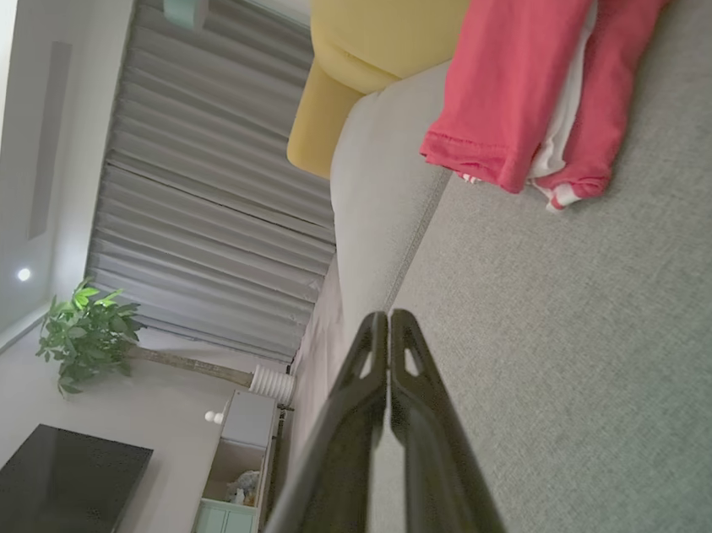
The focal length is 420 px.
Not the pixel distance, the real one: how far is the surface at (x=708, y=488) from the surface at (x=211, y=447)?
10.9 feet.
The surface at (x=0, y=292) or the surface at (x=531, y=358): which one is farther away from the camera?
The surface at (x=0, y=292).
I want to know how far the surface at (x=366, y=227) is from the camera.
2.6 feet.
Find which of the surface at (x=708, y=488) and the surface at (x=69, y=349) lies farther from the camera.
The surface at (x=69, y=349).
hey which is further back, the surface at (x=191, y=184) or the surface at (x=211, y=447)
The surface at (x=191, y=184).
The surface at (x=366, y=227) is how far from the surface at (x=191, y=184)?
10.8 feet.
